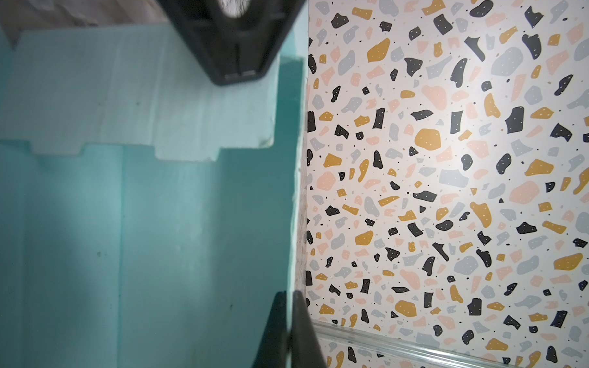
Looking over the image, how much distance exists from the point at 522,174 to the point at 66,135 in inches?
31.97

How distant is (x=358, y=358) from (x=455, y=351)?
1.004 feet

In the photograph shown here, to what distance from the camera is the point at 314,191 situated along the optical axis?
0.69 meters

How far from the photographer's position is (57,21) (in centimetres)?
8.9

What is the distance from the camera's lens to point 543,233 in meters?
0.59

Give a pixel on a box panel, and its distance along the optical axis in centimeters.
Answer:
(134, 103), 7.4 centimeters

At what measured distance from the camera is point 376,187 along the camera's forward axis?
650 millimetres

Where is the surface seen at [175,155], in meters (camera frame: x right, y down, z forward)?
(-0.041, -0.009, 0.074)

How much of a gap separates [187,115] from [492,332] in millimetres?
972

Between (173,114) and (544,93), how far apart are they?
2.528 feet

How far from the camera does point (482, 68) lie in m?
0.52

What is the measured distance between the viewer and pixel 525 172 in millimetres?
558

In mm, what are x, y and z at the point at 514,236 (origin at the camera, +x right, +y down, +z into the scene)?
(585, 130, 602)

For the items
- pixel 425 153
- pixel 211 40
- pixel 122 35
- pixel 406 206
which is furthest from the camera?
pixel 406 206

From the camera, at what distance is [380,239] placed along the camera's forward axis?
0.69m

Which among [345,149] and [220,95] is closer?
[220,95]

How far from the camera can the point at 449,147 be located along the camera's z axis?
0.58 metres

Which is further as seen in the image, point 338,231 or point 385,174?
point 338,231
